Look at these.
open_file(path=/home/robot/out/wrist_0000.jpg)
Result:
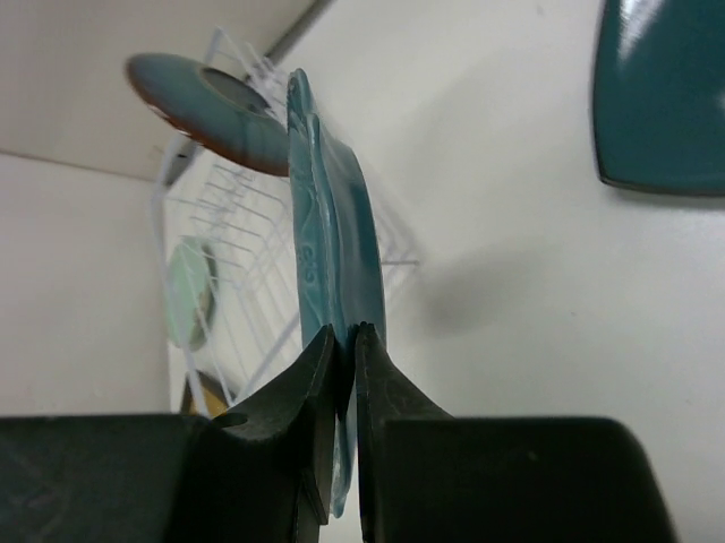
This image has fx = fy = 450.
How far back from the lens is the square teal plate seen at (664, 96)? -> approx. 27.4 centimetres
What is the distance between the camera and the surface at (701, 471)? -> approx. 25.8 centimetres
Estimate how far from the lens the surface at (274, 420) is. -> approx. 7.3 centimetres
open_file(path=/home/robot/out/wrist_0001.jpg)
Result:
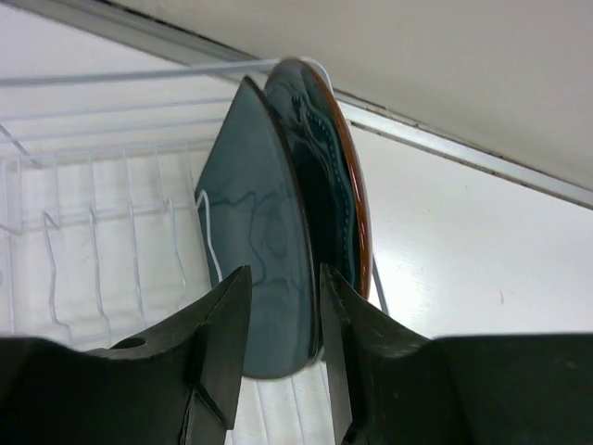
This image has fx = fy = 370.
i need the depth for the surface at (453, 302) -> approx. 41.4 centimetres
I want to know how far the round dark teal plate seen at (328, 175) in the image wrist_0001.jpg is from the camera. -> approx. 19.3 centimetres
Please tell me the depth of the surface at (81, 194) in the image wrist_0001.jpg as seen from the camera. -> approx. 35.7 centimetres
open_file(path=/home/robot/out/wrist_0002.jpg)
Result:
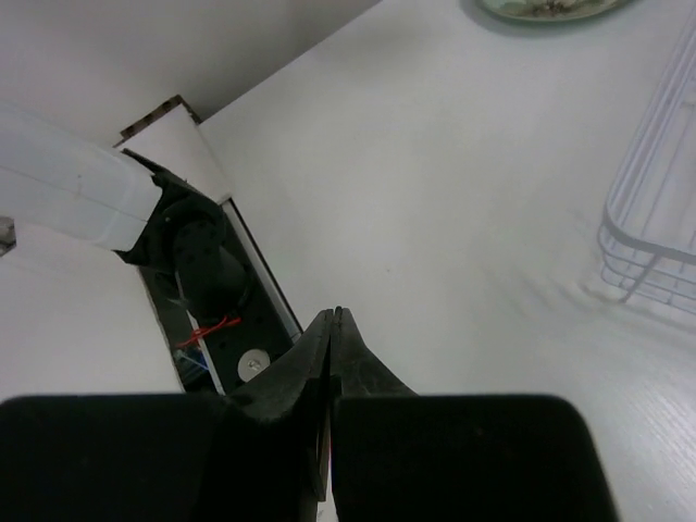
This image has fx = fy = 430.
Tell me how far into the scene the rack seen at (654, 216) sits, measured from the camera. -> approx. 32.2 centimetres
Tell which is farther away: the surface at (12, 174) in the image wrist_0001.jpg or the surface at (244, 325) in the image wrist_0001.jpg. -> the surface at (12, 174) in the image wrist_0001.jpg
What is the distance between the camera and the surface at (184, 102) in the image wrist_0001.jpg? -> approx. 39.8 centimetres
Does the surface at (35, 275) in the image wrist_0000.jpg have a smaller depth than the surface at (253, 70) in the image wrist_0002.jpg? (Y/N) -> N
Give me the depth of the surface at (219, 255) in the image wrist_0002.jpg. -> approx. 32.5 centimetres
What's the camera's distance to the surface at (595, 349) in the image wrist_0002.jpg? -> approx. 29.6 centimetres
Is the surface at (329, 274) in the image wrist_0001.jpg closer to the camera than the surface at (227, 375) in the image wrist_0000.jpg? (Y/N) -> Y
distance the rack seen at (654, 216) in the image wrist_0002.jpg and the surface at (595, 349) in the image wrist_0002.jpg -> approx. 11.5 centimetres
